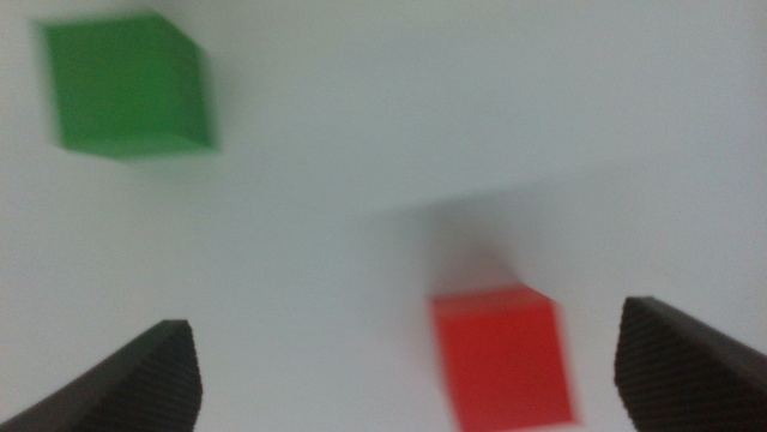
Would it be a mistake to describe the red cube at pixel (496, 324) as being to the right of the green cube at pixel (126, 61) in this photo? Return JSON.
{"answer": "no"}

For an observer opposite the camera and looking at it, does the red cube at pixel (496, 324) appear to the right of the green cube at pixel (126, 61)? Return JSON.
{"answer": "no"}

